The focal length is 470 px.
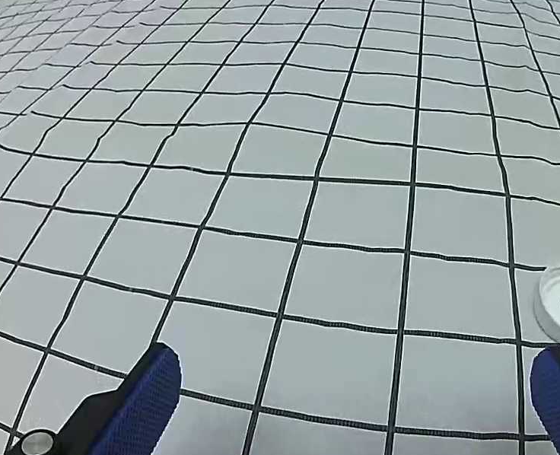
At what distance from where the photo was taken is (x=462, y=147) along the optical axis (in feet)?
0.779

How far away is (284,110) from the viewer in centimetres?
27.3

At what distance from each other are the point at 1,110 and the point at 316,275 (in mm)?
296

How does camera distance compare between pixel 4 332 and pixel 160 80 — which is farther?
pixel 160 80

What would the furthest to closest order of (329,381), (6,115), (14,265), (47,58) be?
(47,58) > (6,115) > (14,265) > (329,381)

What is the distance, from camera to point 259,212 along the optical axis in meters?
0.217

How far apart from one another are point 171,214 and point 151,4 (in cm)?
32.4

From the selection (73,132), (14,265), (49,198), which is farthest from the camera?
(73,132)

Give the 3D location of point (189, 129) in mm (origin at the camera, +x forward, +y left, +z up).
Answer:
(269, 54, 57)

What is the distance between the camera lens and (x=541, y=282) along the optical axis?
0.544 feet

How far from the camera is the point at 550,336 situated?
0.156 m

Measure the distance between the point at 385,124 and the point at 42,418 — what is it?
228mm

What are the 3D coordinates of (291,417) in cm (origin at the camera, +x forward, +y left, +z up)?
(15.1, -0.2, -6.5)

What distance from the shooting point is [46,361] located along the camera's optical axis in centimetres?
17.2

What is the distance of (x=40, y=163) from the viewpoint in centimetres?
26.3

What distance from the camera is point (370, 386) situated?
155mm

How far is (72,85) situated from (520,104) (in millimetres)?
326

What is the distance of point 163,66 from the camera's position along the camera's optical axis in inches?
12.99

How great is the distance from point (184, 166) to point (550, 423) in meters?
0.209

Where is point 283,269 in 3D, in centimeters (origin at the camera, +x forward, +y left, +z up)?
(19.4, -0.1, -1.7)

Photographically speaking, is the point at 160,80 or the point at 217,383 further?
the point at 160,80

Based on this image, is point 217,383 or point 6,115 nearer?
point 217,383

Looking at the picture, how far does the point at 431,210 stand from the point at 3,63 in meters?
0.426
